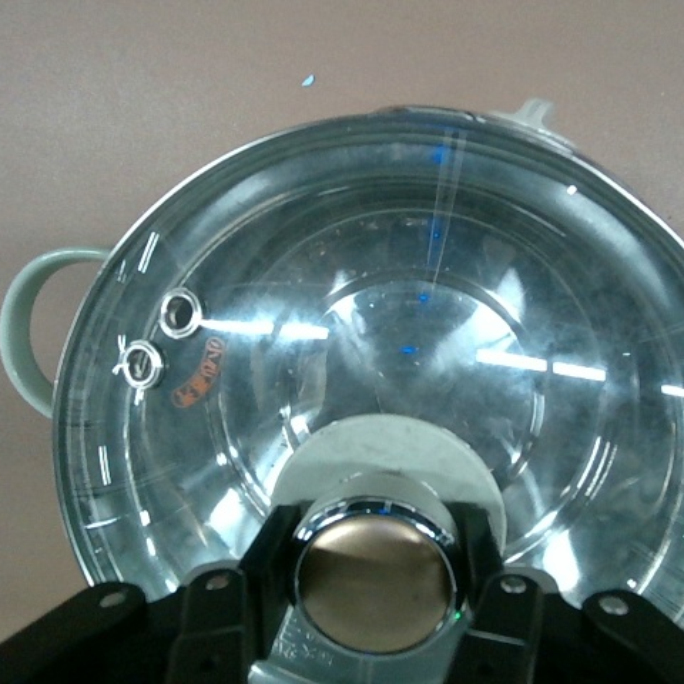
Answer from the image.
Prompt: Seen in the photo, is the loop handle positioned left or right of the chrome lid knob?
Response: left

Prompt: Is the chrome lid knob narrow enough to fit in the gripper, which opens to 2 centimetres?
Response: No.

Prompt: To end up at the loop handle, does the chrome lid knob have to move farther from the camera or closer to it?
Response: farther

